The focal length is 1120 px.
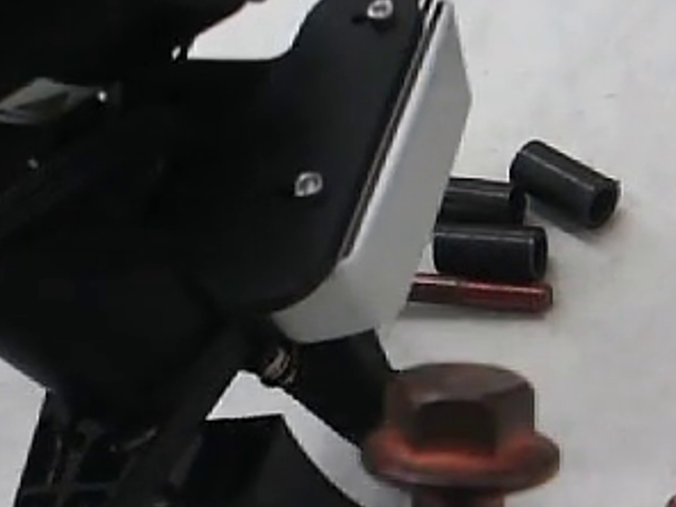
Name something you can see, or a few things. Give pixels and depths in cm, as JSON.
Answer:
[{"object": "held bolt", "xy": [460, 446], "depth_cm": 10.1}]

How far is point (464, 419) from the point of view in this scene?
0.330ft

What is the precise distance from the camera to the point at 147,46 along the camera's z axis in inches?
7.33

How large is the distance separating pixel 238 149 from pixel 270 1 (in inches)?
11.19

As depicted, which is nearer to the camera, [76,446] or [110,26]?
[110,26]

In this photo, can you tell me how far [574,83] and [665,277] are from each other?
9.3 centimetres

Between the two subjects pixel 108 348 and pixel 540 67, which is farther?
pixel 540 67

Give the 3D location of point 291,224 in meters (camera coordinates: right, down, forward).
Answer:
(-0.008, -0.005, 0.190)

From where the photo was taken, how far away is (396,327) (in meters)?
0.353

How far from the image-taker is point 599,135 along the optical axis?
375 mm

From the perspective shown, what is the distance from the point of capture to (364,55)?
21.1cm

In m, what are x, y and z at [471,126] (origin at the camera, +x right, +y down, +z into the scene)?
(0.047, -0.045, 0.396)

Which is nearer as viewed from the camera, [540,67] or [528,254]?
[528,254]

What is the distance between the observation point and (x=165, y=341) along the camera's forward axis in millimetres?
212

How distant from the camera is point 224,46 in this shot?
469 millimetres

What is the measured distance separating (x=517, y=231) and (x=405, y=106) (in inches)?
5.90

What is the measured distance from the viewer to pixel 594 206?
342mm

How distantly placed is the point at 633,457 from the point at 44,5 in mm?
200
